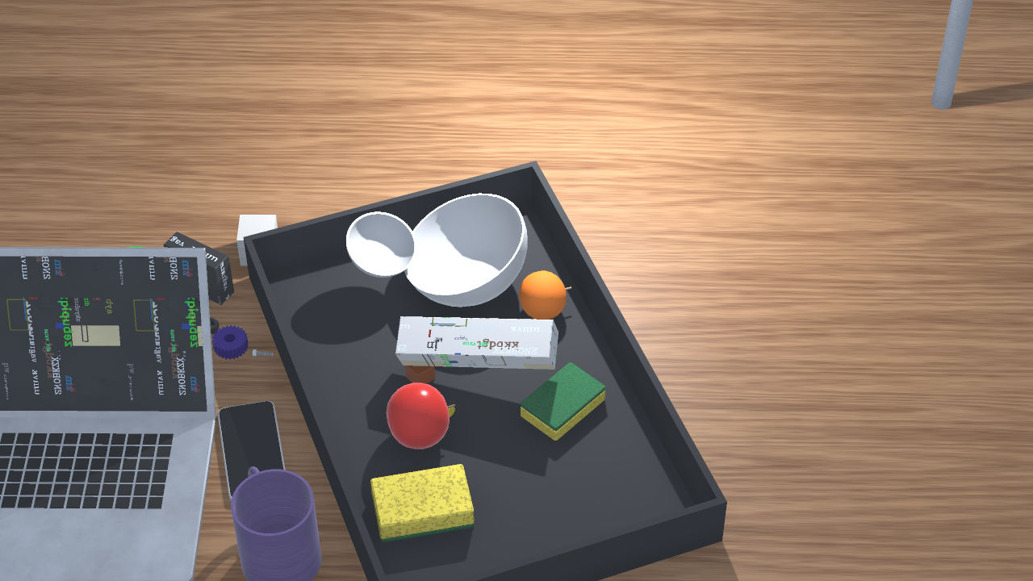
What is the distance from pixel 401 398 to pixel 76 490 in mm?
396

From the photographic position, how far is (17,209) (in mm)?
2630

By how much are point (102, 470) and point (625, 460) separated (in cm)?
62.1

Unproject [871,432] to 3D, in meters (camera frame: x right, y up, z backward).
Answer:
(0.429, -0.172, -2.363)

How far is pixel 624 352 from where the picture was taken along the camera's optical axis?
7.870 ft

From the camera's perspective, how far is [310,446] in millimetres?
2351

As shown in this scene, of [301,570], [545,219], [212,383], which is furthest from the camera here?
[545,219]

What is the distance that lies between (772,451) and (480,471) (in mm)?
352

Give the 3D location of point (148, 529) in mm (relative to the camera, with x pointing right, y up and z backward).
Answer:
(-425, -276, -2253)

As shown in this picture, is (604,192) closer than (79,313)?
No

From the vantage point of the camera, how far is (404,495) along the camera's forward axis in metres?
2.257

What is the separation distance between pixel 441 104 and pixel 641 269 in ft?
1.387

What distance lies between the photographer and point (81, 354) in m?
2.334

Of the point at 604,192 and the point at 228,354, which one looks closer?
the point at 228,354

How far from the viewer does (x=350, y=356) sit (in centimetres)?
244.5

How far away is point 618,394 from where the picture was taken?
7.877 ft

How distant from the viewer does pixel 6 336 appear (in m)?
2.326
